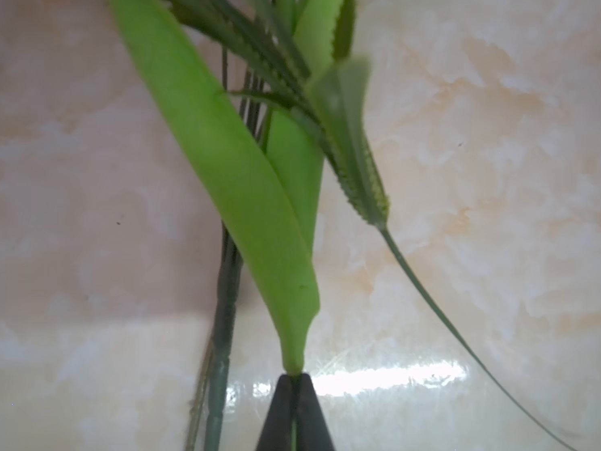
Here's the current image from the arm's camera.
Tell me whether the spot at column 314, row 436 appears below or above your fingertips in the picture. below
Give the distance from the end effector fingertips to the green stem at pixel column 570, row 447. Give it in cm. 18.5
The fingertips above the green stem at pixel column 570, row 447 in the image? yes
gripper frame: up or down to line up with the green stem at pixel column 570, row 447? down
